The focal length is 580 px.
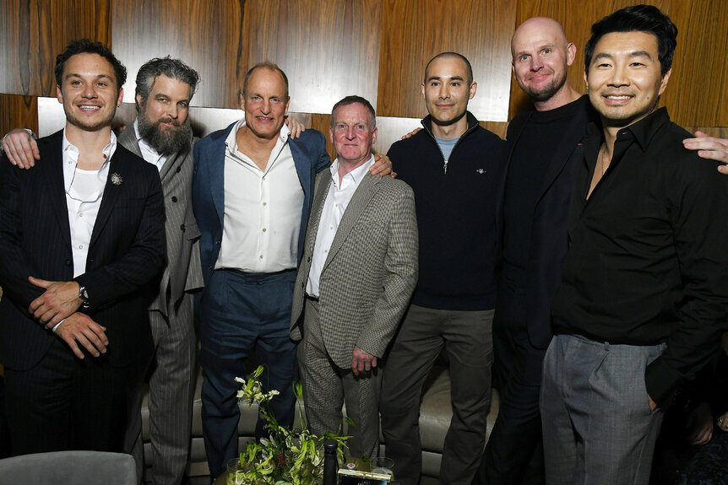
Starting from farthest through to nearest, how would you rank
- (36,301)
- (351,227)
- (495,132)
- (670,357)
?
(495,132)
(351,227)
(36,301)
(670,357)

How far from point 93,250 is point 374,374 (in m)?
1.22

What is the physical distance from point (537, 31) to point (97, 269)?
1.88 meters

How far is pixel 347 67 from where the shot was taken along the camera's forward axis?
3711 mm

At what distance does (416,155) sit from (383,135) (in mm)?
1164

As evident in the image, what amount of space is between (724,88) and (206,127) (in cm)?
295

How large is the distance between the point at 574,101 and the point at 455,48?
155 centimetres

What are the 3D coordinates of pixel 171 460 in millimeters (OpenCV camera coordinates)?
(-854, 972, 2600)

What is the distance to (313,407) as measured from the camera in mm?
2521

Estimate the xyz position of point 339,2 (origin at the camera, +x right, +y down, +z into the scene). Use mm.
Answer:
(-150, -1500, 3656)

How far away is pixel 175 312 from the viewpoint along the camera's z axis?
250cm

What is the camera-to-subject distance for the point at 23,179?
201 cm

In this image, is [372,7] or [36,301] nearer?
[36,301]

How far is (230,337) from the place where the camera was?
2.56 meters

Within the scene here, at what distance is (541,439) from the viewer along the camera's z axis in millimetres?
2250

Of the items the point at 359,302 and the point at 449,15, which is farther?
the point at 449,15

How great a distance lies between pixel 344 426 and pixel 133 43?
8.69 ft

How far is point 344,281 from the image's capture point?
7.73 ft

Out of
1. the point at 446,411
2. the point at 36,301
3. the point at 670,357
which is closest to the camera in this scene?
the point at 670,357

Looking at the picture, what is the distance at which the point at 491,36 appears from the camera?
141 inches

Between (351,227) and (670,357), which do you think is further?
(351,227)

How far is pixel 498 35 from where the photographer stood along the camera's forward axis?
3574mm

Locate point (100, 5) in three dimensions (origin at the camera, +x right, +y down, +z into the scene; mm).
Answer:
(-1622, -1463, 3605)
